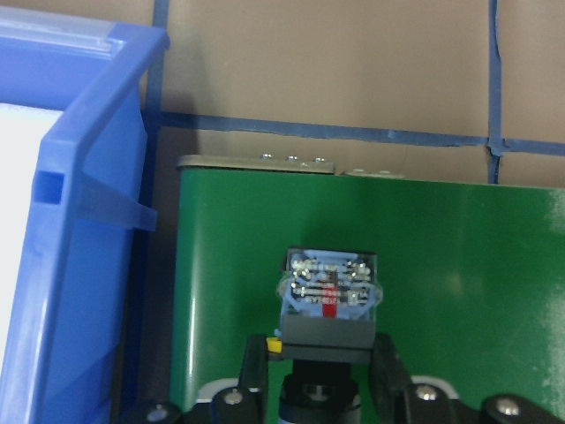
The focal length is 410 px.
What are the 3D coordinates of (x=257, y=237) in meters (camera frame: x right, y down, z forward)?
(-0.014, 0.012, 0.205)

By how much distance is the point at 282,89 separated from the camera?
0.288 metres

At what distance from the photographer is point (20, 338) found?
0.126 metres

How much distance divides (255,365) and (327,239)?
3.56 inches

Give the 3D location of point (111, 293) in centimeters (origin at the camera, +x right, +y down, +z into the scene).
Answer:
(-9.4, 4.3, 22.2)

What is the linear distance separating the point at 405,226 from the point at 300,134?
0.108m

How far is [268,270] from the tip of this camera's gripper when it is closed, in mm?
56

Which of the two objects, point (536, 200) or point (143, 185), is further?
point (143, 185)

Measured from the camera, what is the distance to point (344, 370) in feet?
0.457

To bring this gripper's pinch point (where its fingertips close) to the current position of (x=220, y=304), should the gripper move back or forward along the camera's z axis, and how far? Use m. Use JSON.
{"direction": "forward", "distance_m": 0.040}

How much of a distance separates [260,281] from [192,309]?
0.116 ft

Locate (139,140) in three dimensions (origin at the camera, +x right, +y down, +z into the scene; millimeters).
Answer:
(-88, -44, 248)

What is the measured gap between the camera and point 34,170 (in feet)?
0.432

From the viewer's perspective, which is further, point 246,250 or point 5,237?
point 5,237

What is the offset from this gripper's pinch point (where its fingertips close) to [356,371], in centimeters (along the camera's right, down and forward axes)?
(1.6, 0.6, 0.6)

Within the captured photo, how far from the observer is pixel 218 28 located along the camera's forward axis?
11.31 inches

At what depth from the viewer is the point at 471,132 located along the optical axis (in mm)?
300

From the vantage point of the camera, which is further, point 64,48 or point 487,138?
point 487,138

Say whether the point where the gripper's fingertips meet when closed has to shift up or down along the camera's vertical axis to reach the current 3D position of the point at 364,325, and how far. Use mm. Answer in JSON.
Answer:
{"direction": "up", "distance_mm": 20}

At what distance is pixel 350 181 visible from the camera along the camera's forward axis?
0.214m

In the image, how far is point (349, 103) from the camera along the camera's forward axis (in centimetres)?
29.2

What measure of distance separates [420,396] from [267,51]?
0.247 meters

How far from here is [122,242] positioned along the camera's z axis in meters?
0.231

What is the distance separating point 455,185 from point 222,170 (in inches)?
4.86

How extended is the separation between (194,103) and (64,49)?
0.088 meters

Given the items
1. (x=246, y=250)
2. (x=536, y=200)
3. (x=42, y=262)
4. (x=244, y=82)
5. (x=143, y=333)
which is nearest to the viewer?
(x=42, y=262)

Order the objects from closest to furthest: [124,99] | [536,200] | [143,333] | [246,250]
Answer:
1. [124,99]
2. [246,250]
3. [536,200]
4. [143,333]
